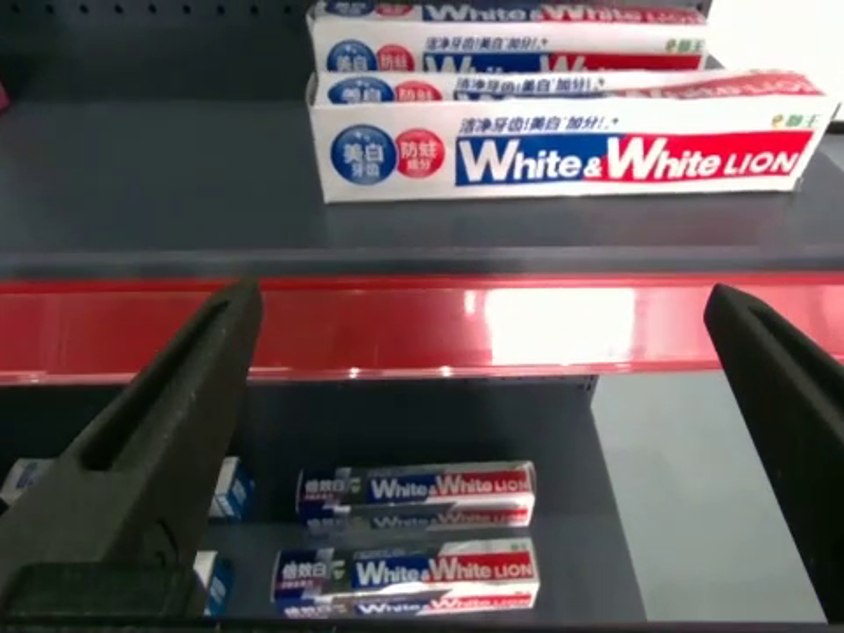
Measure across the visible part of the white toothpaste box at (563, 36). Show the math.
Physical span ~ 20.7 cm
Edge pixels: (312, 36), (704, 36)
Span in the image = 704 - 312 = 392 px
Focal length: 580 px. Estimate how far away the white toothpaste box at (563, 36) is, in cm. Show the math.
Depth = focal length * physical span / span in the image = 580 * 20.7 / 392 = 30.6 cm
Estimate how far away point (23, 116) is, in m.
0.315
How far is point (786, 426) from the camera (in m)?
0.097
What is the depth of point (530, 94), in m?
0.240
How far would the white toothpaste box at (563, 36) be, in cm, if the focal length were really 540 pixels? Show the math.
Depth = focal length * physical span / span in the image = 540 * 20.7 / 392 = 28.5 cm
